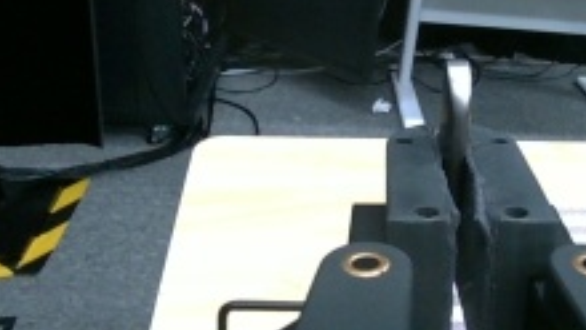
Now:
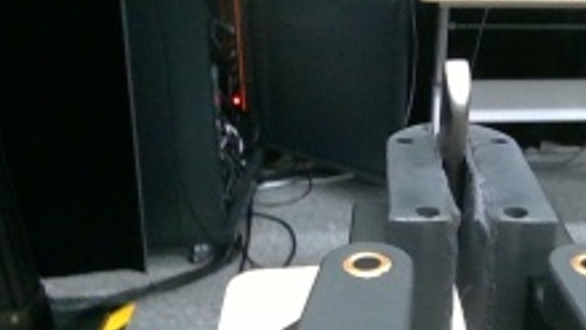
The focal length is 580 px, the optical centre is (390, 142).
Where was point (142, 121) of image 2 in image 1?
out of view
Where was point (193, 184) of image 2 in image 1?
[153, 61]
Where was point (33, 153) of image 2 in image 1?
out of view
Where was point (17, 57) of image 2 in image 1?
out of view
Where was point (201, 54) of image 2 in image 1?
out of view
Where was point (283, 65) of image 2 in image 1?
out of view
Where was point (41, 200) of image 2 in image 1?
out of view
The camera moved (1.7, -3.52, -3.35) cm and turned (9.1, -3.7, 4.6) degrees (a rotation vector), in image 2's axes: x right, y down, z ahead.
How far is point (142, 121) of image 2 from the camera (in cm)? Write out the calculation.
Same point in image 1: out of view, so can't triangulate
Estimated depth ≈ 137.2 cm
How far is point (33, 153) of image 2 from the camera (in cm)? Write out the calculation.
Same point in image 1: out of view, so can't triangulate
Estimated depth ≈ 119.4 cm
